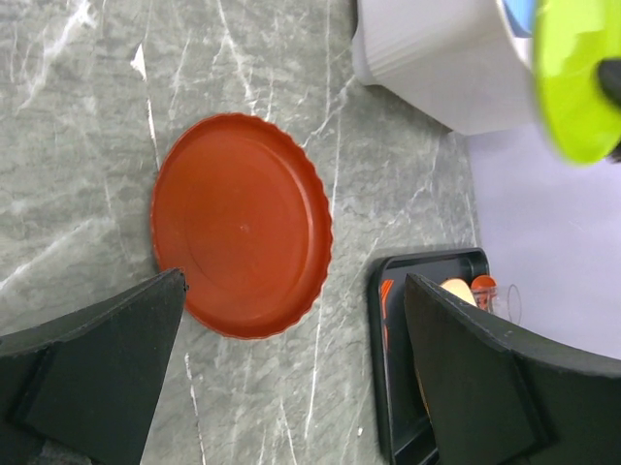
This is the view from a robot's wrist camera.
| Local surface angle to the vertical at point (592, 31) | 71° |
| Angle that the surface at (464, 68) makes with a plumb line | 9° |
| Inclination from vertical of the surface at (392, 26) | 6° |
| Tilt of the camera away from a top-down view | 47° |
